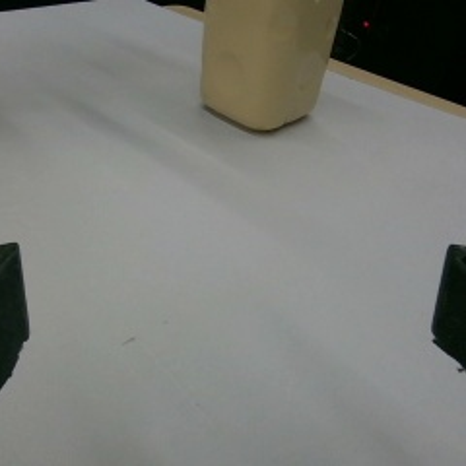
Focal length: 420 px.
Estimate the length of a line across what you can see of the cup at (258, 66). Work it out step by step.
True span: about 9.9 cm
Edge pixels: (202, 66), (327, 66)
Span in pixels = 327 - 202 = 125 px
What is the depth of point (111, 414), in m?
0.16
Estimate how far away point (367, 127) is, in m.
0.36
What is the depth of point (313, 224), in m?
0.26
